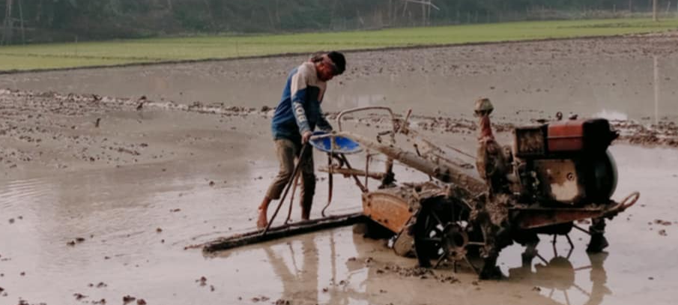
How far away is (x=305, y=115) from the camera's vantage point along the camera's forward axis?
9289mm

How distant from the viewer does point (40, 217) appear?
1111 cm

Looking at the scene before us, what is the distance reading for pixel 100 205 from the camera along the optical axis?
1172 centimetres

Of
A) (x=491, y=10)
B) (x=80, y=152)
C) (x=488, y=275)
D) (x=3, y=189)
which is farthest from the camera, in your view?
(x=491, y=10)

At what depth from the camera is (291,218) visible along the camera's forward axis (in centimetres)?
1061

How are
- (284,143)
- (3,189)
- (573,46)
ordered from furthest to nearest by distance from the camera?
(573,46) → (3,189) → (284,143)

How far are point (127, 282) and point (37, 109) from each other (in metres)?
14.3

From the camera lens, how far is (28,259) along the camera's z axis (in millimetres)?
9304

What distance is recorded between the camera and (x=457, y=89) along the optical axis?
23913 mm

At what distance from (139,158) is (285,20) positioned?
52355mm

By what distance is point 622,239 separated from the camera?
921 centimetres

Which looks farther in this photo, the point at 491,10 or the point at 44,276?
the point at 491,10

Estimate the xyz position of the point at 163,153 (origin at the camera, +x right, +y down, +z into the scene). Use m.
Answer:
(-2.35, 0.02, 15.52)

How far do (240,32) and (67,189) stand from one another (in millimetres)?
50497

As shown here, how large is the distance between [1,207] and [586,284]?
6399 millimetres

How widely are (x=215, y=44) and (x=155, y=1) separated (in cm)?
1761

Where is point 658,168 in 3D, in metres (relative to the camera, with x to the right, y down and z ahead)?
(3.61, 0.18, 12.80)

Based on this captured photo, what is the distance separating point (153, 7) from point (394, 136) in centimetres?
5504

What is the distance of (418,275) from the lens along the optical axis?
8460 mm

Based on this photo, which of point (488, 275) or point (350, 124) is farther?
point (350, 124)

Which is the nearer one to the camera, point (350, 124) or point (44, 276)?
point (44, 276)

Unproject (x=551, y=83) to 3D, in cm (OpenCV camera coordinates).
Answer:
(454, -147, 2422)

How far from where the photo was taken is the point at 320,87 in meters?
9.59
